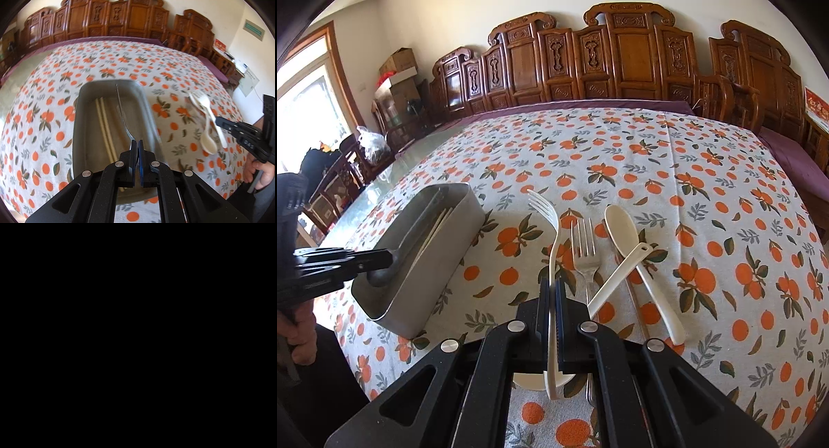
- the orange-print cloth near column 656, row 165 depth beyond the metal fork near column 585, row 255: 83 mm
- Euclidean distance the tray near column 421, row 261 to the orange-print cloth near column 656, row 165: 348 mm
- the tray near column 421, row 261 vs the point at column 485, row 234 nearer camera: The tray near column 421, row 261
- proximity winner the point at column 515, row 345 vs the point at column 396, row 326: The point at column 515, row 345
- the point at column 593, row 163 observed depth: 331 mm
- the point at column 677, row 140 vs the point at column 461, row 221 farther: The point at column 677, row 140
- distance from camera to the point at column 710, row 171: 266 mm
